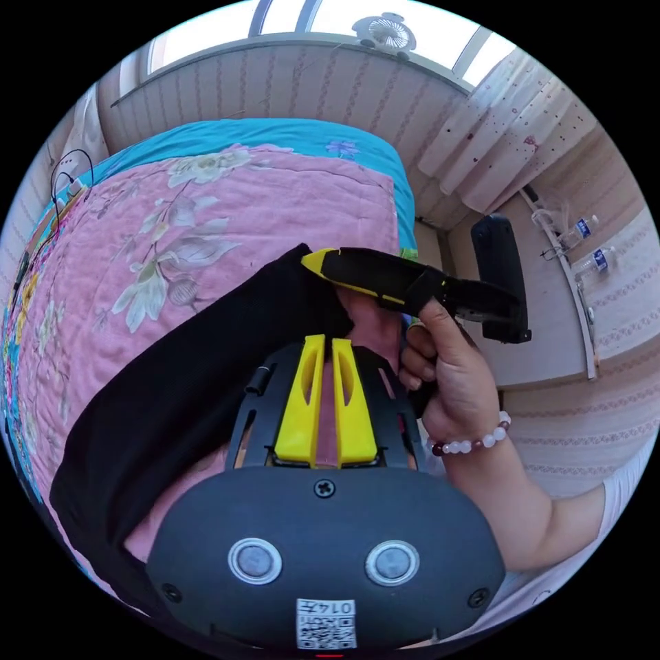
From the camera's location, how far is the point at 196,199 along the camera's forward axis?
214mm

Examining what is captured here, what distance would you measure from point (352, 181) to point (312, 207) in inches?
4.43

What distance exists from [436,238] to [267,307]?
5.418 feet

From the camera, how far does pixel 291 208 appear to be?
9.18 inches

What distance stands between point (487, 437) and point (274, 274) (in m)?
0.252

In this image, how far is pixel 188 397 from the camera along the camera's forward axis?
136 mm

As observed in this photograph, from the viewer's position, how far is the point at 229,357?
0.158 m

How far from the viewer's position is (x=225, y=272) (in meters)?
0.194

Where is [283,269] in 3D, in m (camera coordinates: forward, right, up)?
(0.193, -0.054, 0.071)

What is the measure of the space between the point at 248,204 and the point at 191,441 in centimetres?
30.1

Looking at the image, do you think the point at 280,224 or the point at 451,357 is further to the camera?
the point at 280,224

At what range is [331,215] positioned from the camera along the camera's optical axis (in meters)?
0.241

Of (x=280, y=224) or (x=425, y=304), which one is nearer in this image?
(x=425, y=304)

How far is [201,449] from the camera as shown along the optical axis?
5.25 inches

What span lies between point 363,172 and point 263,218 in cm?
22.9

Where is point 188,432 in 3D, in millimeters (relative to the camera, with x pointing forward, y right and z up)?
(133, -133, -87)

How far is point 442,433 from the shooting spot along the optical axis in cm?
15.1

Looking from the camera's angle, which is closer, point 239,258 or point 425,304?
point 425,304

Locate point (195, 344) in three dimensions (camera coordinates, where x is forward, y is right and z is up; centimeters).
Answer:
(15.4, -13.0, -0.7)

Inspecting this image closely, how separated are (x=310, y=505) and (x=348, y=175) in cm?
41.3

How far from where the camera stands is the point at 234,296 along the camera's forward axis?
0.177 meters
